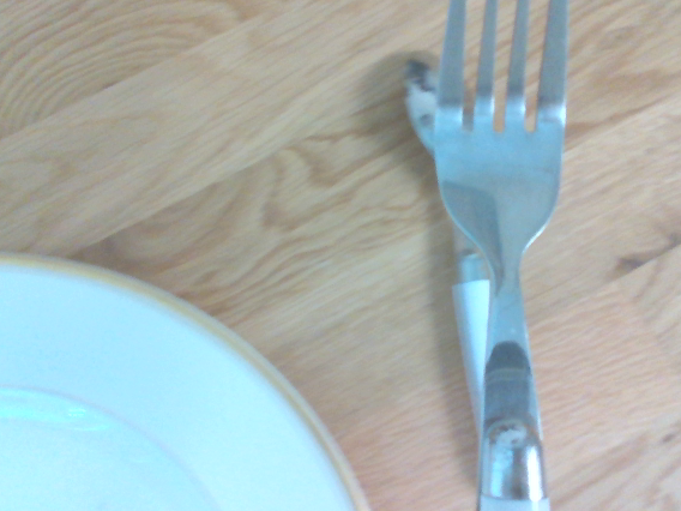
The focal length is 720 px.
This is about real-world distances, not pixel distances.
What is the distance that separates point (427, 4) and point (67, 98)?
0.139 m

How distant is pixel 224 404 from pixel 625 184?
0.540ft

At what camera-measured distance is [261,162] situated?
0.880ft

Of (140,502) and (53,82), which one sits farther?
(53,82)

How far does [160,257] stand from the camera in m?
0.262

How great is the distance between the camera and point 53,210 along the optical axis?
263mm

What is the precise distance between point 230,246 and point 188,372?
0.050 m

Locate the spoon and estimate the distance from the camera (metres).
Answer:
(468, 312), 0.251 metres

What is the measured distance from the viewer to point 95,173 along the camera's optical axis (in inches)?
10.46

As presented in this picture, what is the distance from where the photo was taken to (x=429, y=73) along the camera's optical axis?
0.262 meters

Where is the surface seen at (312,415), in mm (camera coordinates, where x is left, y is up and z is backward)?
(9, -51, -235)

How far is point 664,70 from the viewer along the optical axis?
27.7 cm

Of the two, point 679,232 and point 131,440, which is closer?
point 131,440

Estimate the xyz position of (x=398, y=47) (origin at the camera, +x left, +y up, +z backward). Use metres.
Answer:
(-0.022, 0.079, -0.275)

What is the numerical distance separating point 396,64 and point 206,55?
7.1cm

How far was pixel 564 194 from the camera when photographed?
269 mm

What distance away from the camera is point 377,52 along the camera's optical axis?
275 mm
